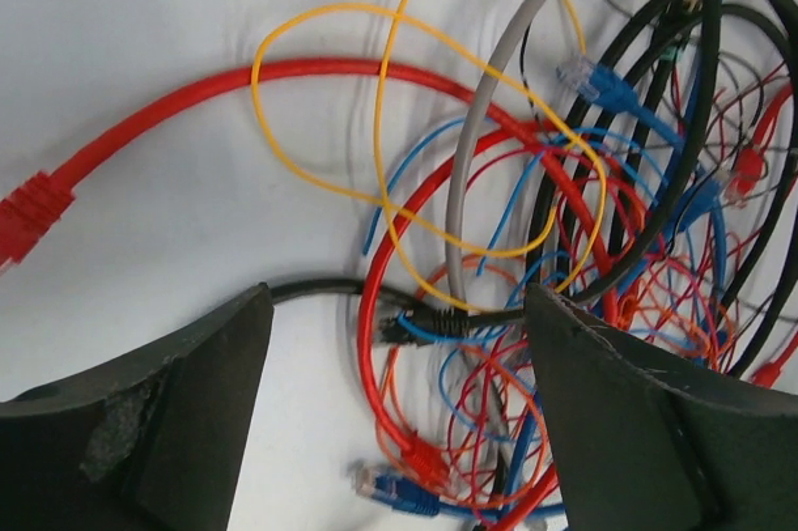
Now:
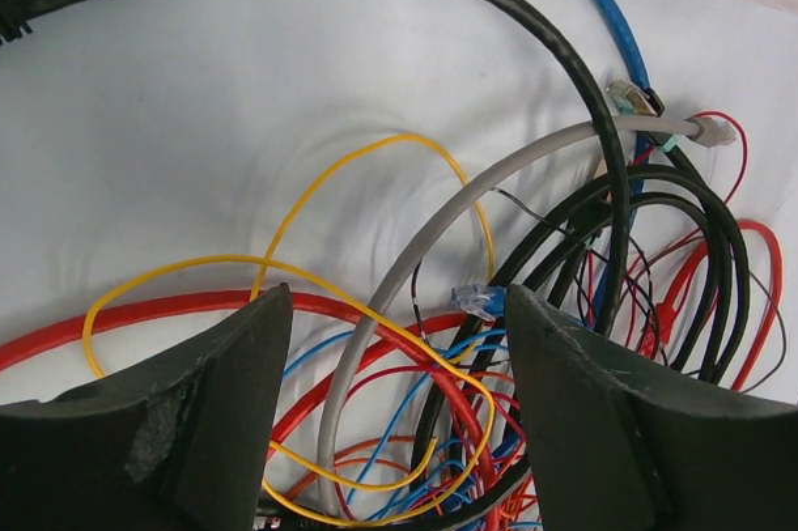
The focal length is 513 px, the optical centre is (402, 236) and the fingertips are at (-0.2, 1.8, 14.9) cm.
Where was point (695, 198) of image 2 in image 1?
[776, 17]
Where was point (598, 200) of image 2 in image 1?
[680, 10]
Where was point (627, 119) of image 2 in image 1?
out of view
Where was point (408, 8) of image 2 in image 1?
out of view
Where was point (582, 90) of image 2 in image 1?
out of view
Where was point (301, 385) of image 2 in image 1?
[424, 170]
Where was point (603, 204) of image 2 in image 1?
[685, 15]
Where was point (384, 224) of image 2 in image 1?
[488, 3]
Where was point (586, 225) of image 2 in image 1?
[673, 30]
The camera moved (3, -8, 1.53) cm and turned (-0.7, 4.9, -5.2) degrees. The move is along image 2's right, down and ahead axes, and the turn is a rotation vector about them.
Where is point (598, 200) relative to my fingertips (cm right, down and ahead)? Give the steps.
Same point in image 1: (680, 10)
Lens distortion: small
Without the rotation = (680, 10) rotated by (0.7, -4.9, 5.2) degrees = (645, 36)
Shift in y = 36 - 200 = -164 px
Pixels from centre = 36 - 236 = -200 px
Depth = (focal length × move down - pixels from centre × move ahead) / shift = (513 × (-8) - (-200) × 1.53) / (-164) = (-4104 - (-306)) / (-164) = -3798 / (-164) = 23.2 cm
Right of the camera = (x - centre x) × depth / focal length = (598 - 402) × 23.2 / 513 = 8.9 cm
Down from the camera = (y - centre y) × depth / focal length = (200 - 236) × 23.2 / 513 = -1.6 cm
Offset = (right, down, depth) - fingertips = (8.9, -1.6, 23.2) - (-0.2, 1.8, 14.9) = (9.1, -3.4, 8.3) cm
Is that point where the fingertips would close? no
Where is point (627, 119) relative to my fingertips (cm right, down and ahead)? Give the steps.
Same point in image 1: out of view, so can't triangulate
Estimated depth ≈ 20.2 cm
Right of the camera = (x - centre x) × depth / focal length = (627 - 402) × 20.2 / 513 = 8.9 cm
Down from the camera = (y - centre y) × depth / focal length = (119 - 236) × 20.2 / 513 = -4.6 cm
Offset = (right, down, depth) - fingertips = (8.9, -4.6, 20.2) - (-0.2, 1.8, 14.9) = (9.1, -6.4, 5.3) cm
Is that point where the fingertips would close? no
